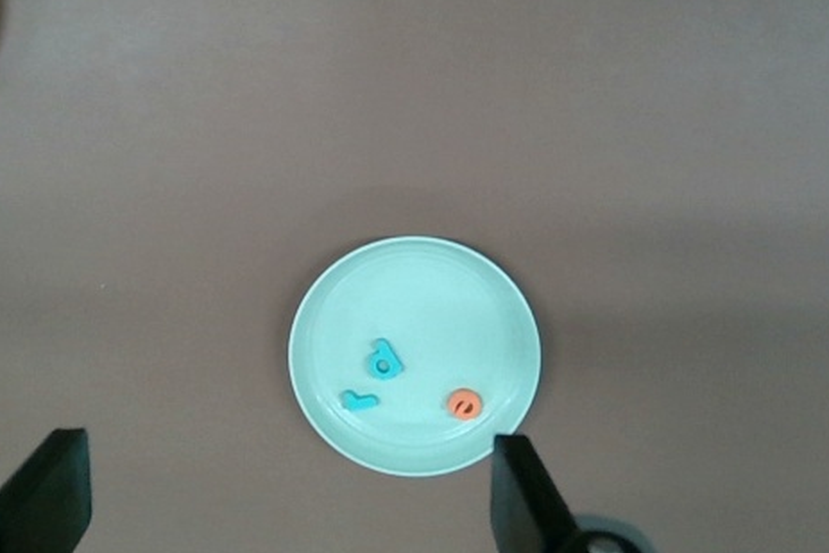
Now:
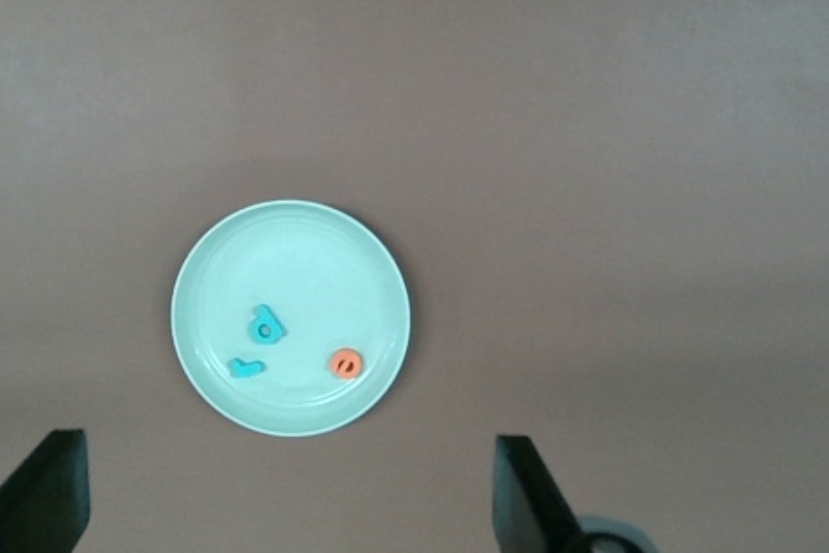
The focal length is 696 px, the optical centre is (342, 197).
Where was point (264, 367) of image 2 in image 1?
[378, 402]
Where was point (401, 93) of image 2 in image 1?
[550, 129]
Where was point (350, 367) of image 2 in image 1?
[468, 409]
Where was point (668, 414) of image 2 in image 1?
[799, 481]
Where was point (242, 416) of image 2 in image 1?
[354, 450]
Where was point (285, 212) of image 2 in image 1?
[416, 247]
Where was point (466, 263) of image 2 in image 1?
[601, 312]
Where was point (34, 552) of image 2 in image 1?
on the gripper
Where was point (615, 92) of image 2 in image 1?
[782, 144]
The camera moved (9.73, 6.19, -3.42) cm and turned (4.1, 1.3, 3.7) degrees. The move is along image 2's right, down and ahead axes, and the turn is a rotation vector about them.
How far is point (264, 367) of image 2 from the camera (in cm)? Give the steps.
Same point in image 1: (378, 402)
Lens distortion: small
With the camera's turn undone = (378, 402) rotated by (-4.1, -1.3, -3.7) degrees = (378, 455)
Parallax in x = 378 − 264 = 114 px
Pixels from centre = 378 − 342 = 36 px
Depth = (focal length × move right − pixels from centre × move ahead) / parallax = (696 × 9.73 − 36 × (-3.42)) / 114 = (6772.08 − (-123.12)) / 114 = 6895.2 / 114 = 60.5 cm
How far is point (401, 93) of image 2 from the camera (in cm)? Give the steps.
Same point in image 1: (550, 129)
Lens distortion: small
With the camera's turn undone = (550, 129) rotated by (-4.1, -1.3, -3.7) degrees = (529, 167)
Parallax in x = 529 − 401 = 128 px
Pixels from centre = 529 − 342 = 187 px
Depth = (focal length × move right − pixels from centre × move ahead) / parallax = (696 × 9.73 − 187 × (-3.42)) / 128 = (6772.08 − (-639.54)) / 128 = 7411.62 / 128 = 57.9 cm
